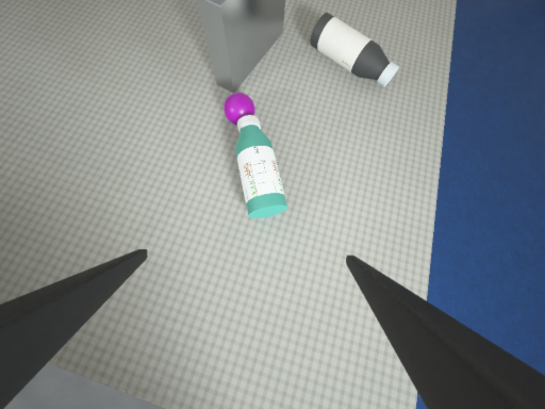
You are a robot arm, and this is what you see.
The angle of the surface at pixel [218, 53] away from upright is 0°.
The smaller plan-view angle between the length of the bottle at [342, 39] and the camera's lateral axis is 41°.
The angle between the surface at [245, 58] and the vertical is 0°.
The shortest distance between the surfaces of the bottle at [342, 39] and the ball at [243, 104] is 15.4 cm.
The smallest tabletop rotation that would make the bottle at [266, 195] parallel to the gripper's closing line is 76°.
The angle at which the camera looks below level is 72°.
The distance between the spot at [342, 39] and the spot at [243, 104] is 18.7 cm.
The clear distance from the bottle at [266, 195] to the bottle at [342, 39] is 17.2 cm.
